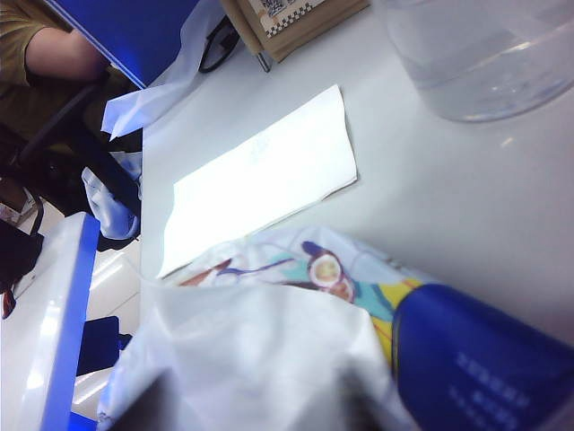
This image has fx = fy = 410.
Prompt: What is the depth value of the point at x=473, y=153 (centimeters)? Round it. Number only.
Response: 19

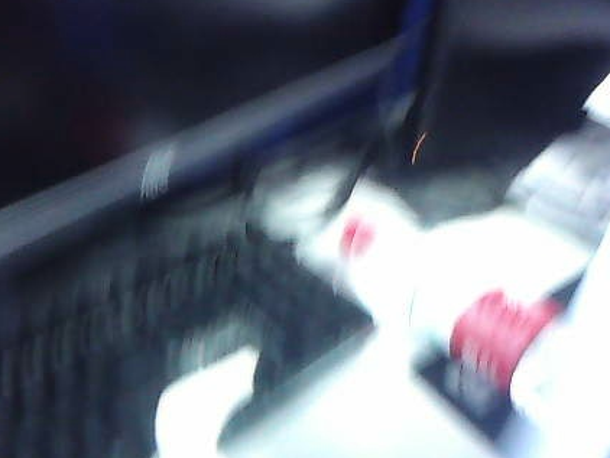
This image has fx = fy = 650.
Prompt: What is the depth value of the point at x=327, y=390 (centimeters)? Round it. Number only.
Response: 45

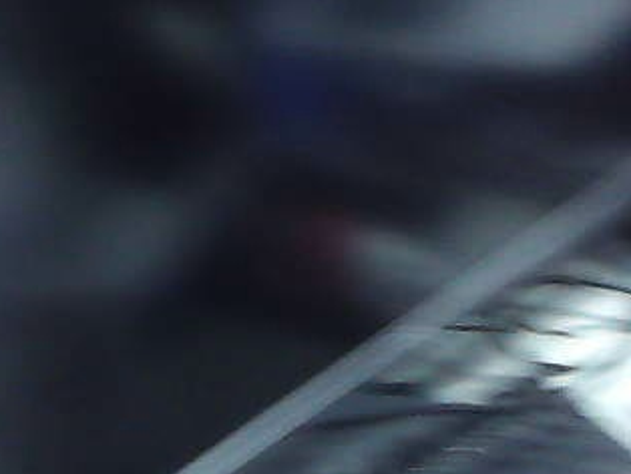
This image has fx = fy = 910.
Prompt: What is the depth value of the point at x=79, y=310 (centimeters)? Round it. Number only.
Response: 31

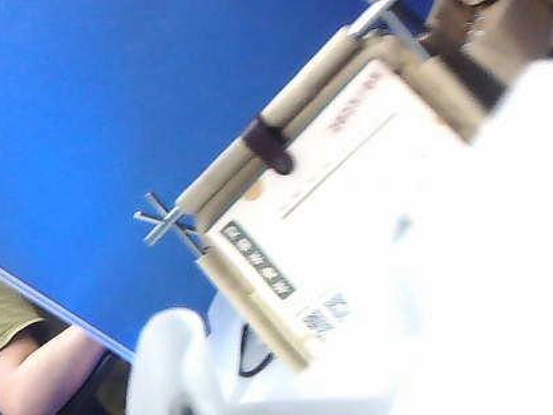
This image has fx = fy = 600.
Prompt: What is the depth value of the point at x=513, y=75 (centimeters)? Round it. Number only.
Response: 44

